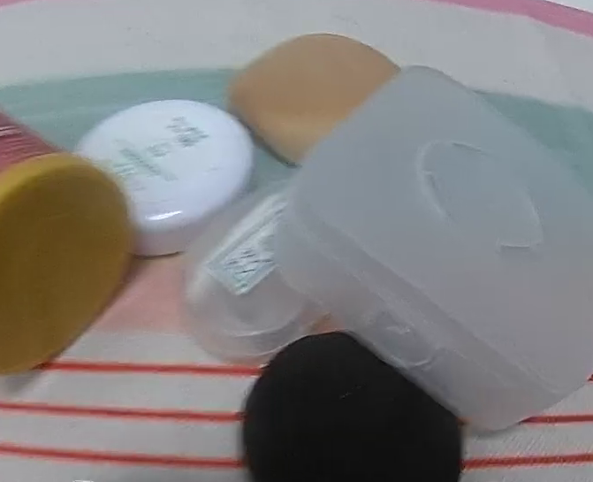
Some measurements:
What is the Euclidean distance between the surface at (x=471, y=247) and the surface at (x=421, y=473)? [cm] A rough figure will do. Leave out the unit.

5

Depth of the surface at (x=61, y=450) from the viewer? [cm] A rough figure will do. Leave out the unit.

12

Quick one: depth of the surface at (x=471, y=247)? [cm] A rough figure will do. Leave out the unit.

12

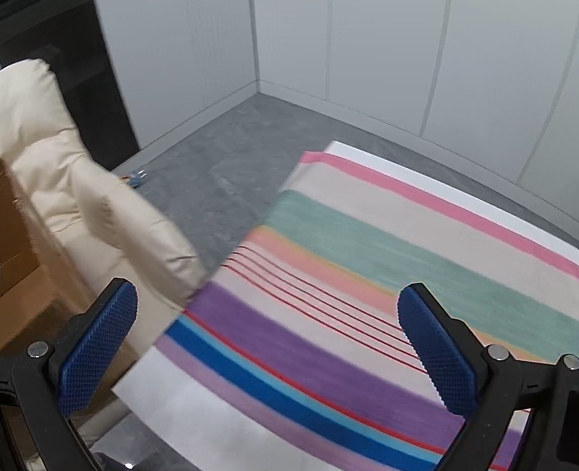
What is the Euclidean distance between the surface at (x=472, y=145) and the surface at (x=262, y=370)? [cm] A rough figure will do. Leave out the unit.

117

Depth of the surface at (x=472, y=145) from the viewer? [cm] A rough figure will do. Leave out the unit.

106

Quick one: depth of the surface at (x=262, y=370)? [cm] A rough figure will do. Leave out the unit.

33

